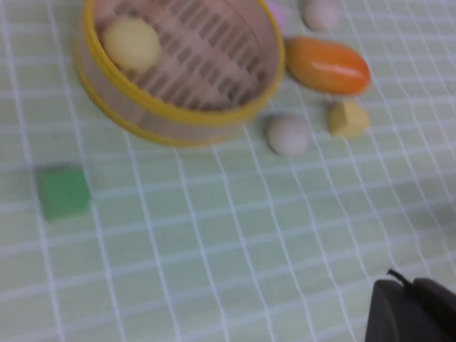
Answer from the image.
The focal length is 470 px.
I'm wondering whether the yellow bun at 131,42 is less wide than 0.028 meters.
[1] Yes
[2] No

[2]

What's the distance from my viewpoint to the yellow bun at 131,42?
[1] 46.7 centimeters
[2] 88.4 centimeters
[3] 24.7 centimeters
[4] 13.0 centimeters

[1]

